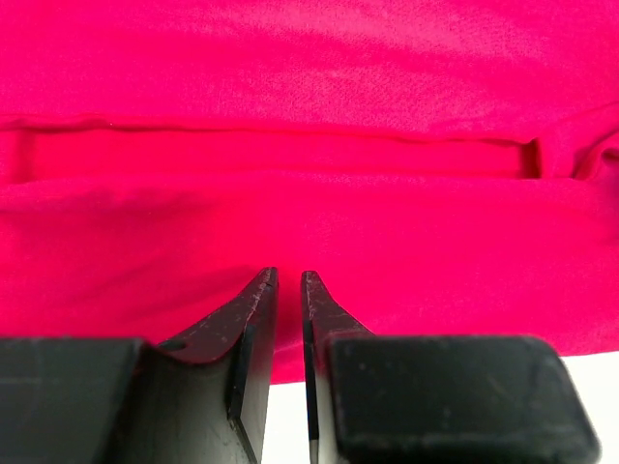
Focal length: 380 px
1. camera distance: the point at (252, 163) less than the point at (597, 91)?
yes
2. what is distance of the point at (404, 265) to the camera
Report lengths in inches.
Approximately 6.9in.
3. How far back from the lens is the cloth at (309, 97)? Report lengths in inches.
Close to 6.5in.
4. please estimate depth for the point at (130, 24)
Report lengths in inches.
Close to 5.9in.
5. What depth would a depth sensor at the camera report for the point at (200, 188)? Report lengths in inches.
6.2in.
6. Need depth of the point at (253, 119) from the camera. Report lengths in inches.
The camera is 6.3in from the point at (253, 119).
